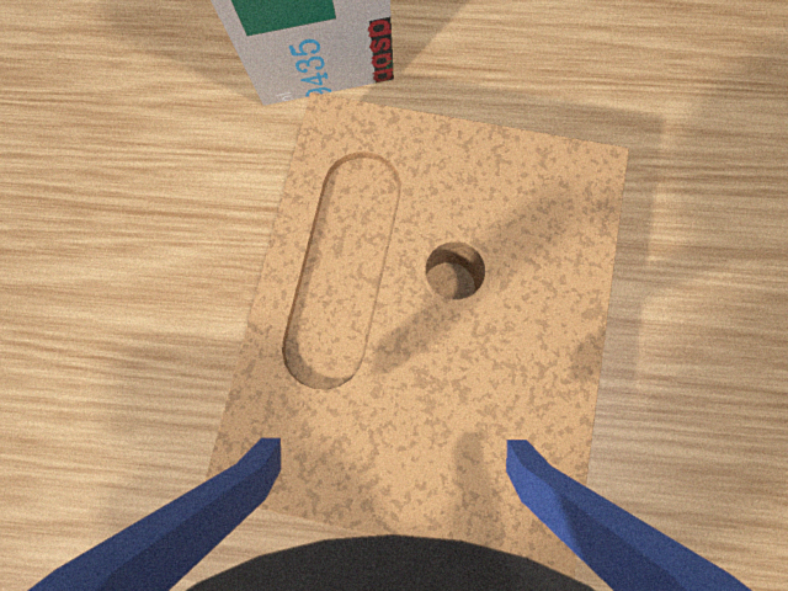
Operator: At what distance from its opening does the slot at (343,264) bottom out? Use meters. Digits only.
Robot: 0.006
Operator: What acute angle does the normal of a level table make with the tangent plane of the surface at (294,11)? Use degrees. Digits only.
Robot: 0
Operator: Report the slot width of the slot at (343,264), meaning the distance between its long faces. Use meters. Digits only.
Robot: 0.035
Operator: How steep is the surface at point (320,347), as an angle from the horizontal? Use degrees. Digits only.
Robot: 0
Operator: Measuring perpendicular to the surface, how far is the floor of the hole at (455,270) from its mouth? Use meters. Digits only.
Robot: 0.034
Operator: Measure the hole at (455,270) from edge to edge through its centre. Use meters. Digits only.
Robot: 0.026
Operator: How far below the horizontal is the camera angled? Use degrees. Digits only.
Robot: 78
